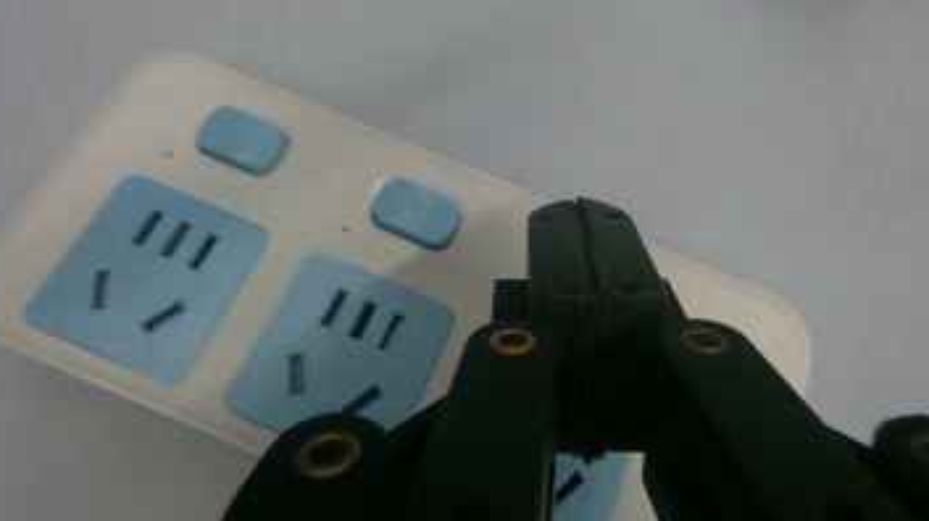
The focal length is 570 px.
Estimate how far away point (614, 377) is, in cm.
8.0
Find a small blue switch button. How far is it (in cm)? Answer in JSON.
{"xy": [240, 138], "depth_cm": 12.4}
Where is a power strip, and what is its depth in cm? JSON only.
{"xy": [243, 264], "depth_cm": 11.5}
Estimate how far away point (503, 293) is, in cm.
9.1
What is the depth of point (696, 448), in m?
0.061
